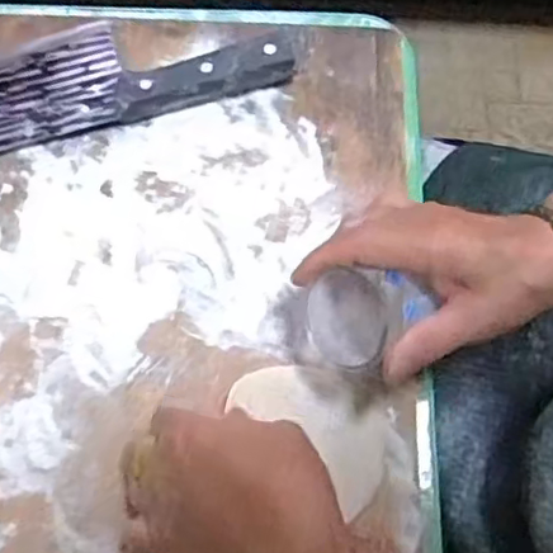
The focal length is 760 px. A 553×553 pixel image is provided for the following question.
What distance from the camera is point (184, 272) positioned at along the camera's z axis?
452mm

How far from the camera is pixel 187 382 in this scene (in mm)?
430

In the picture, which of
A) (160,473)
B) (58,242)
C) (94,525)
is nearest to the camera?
(160,473)

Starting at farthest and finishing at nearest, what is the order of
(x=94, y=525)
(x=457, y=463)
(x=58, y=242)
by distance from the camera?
(x=457, y=463), (x=58, y=242), (x=94, y=525)

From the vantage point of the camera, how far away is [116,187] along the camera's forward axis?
0.468m

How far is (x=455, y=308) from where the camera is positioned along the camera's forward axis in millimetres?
372

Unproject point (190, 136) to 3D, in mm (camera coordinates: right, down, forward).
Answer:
(-55, -89, 484)

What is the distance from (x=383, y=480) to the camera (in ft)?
1.361

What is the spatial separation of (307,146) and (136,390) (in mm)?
185

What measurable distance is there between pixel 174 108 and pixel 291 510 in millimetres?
268

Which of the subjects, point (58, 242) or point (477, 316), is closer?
point (477, 316)

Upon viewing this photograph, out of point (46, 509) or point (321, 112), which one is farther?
point (321, 112)

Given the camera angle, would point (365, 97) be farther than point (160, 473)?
Yes

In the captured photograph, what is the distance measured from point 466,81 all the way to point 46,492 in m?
0.907

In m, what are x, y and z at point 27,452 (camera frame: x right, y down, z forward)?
(-0.135, 0.095, 0.413)

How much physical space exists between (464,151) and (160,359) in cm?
26.8

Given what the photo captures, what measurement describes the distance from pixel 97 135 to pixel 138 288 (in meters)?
0.107

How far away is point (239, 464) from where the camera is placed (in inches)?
13.28

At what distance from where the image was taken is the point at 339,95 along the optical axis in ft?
1.627

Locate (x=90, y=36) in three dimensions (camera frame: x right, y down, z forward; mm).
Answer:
(-123, -160, 500)

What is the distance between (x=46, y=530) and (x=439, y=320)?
9.03 inches

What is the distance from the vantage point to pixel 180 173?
47.5cm

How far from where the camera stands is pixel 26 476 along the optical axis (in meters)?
0.408
